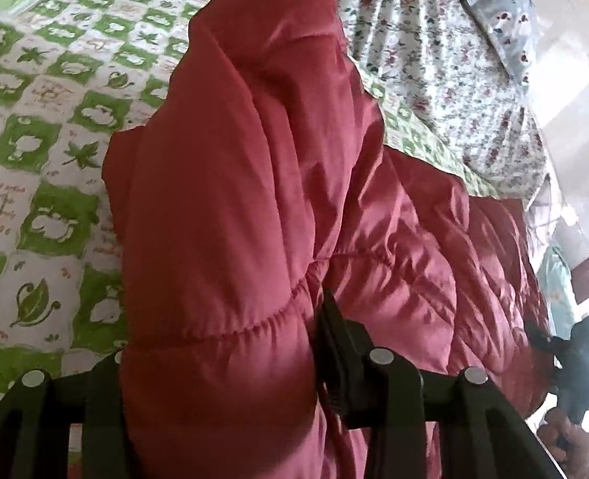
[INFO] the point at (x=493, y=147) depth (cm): 81
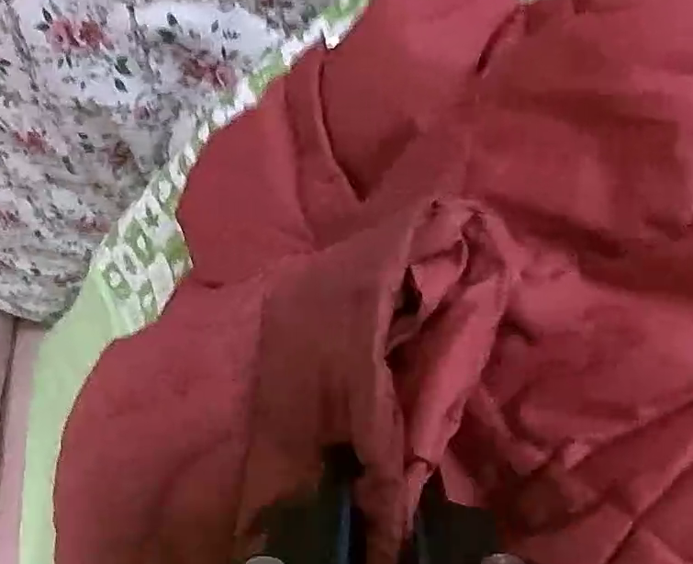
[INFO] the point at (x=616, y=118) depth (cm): 13
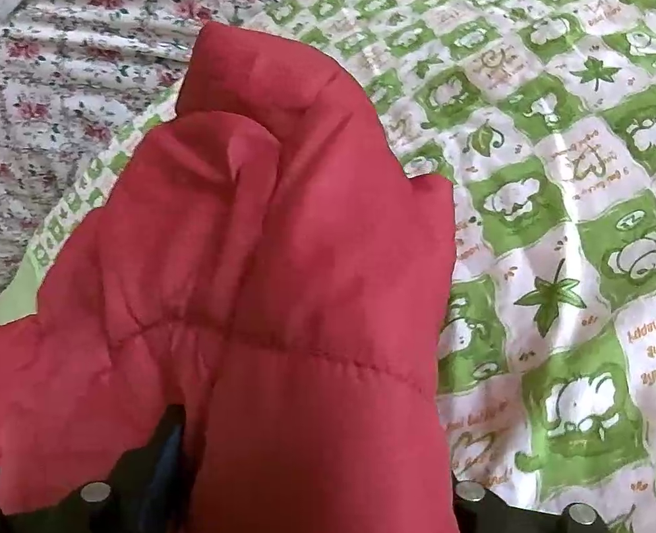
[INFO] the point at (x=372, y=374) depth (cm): 8
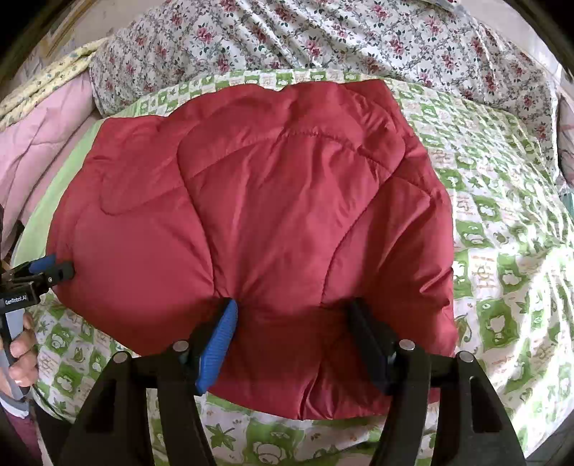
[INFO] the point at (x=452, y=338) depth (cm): 7
